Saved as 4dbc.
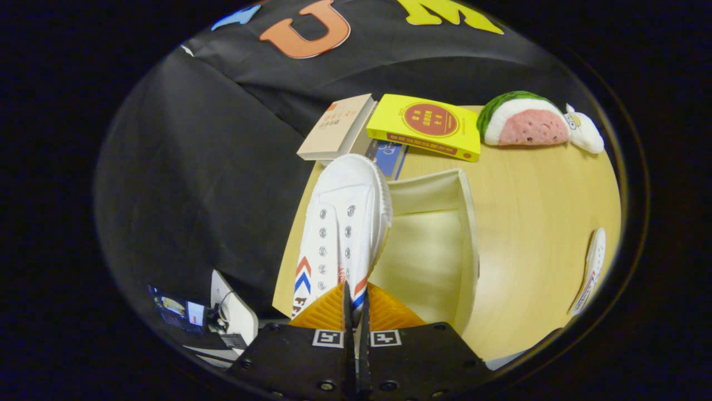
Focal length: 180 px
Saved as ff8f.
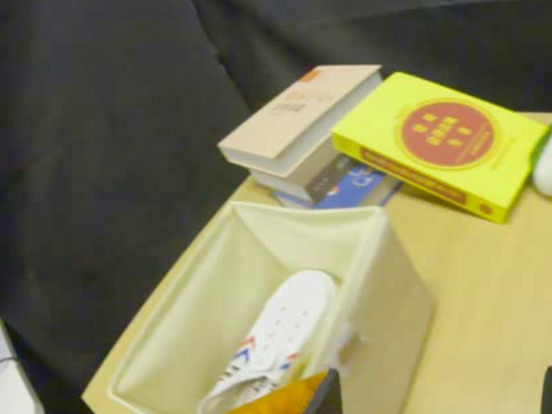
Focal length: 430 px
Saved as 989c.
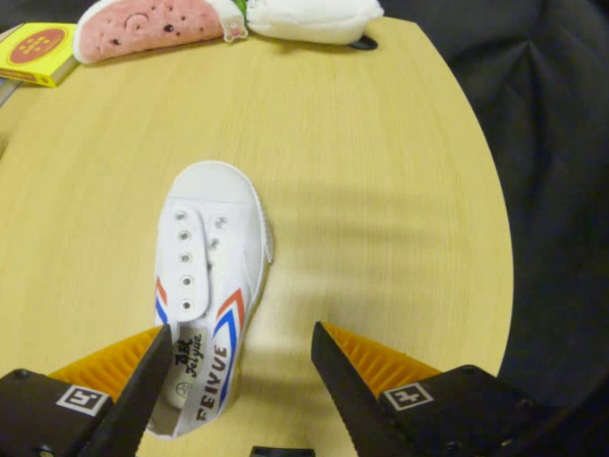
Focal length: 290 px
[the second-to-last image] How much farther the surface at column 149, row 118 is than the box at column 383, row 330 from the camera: 726 mm.
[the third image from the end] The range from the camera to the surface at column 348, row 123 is 445 mm.
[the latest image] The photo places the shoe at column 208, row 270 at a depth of 171 mm.
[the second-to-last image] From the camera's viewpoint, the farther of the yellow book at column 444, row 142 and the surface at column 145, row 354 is the yellow book at column 444, row 142.
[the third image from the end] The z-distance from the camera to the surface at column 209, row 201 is 599 mm.
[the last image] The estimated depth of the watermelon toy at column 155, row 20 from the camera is 255 mm.
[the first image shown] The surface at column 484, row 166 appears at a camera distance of 333 mm.
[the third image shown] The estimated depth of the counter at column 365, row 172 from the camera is 254 mm.
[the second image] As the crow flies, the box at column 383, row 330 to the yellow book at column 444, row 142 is 312 mm.
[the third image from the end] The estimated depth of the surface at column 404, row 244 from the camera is 345 mm.
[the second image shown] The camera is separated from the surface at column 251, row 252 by 467 mm.
